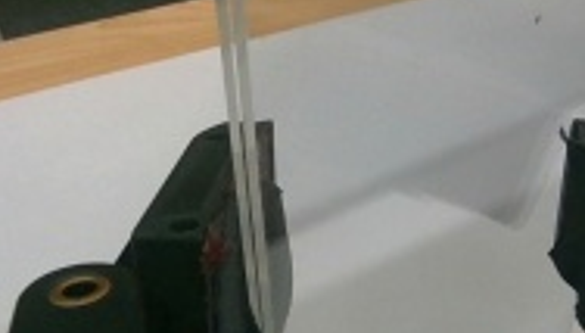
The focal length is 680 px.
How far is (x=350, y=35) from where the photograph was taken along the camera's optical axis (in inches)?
3.42

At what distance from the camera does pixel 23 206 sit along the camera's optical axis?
292 mm

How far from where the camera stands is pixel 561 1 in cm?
10.5

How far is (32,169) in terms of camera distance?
0.310 meters

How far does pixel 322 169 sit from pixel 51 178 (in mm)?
239

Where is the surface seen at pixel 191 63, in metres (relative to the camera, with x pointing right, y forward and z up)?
(-0.055, 0.377, 0.057)

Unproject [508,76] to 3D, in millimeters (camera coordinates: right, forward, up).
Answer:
(35, 105, 14)

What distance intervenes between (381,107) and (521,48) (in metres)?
0.028

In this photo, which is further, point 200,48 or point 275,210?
point 200,48

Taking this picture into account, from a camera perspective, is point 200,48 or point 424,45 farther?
point 200,48

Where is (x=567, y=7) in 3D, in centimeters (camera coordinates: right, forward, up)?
(4.5, 10.7, 2.6)

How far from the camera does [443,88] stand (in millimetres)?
97

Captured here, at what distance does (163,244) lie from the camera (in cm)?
7.4

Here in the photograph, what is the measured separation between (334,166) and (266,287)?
19 mm

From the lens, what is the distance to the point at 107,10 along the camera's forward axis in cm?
172.2

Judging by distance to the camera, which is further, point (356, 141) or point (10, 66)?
point (10, 66)

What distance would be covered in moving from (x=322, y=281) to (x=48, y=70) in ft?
1.118

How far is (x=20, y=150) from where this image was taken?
0.318 m

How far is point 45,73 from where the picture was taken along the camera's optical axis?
39.8cm

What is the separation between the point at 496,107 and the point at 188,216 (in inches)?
2.17
